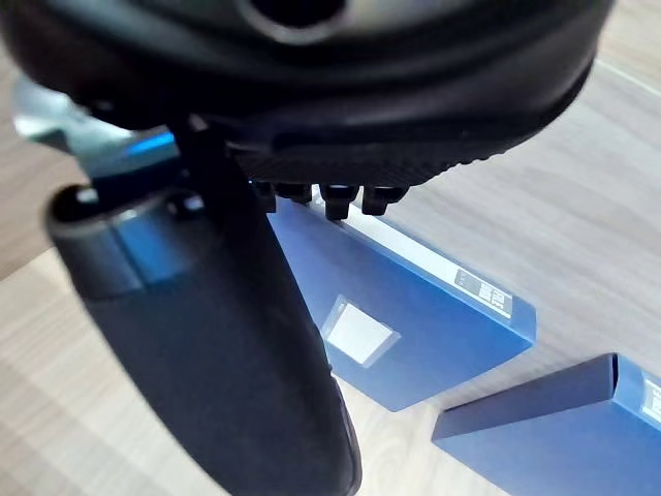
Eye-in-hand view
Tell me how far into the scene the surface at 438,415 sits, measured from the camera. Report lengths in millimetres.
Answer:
400
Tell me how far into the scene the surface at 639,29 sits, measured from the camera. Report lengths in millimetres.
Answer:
124
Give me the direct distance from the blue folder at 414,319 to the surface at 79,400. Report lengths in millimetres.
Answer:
358
